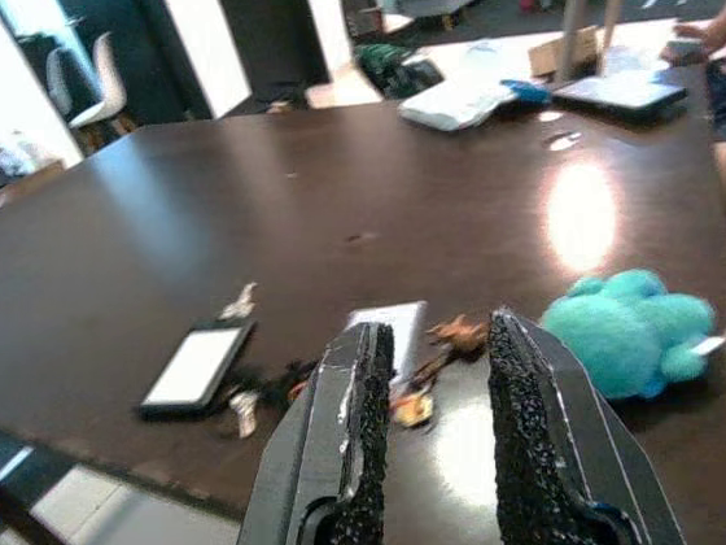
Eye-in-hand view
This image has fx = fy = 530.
[request] How far is the point at (559, 543) from me, looking through this camera? No need to be exact. Say it as you would aloud.
[reply] Six centimetres.
[request] how far the point at (138, 148) from the point at (30, 423)
No need to be exact. Say it as you would aloud.
[reply] Seventy-one centimetres.
[request] What's the depth of the point at (639, 277) in this frame? No need to be exact. Say it as you would aloud.
[reply] Thirty centimetres.
[request] How far would I have to move to get from the point at (639, 277) to the point at (178, 358) in a straight line? No need to be exact. Say it as you would aloud.
[reply] Thirty-three centimetres.
[request] Give me the range from the camera to the point at (30, 423). No need to be exact. Say it as you would aloud.
[reply] Forty-one centimetres.
[request] Which one is deeper in the image, the point at (138, 148) or the point at (581, 283)?
[reply] The point at (138, 148).
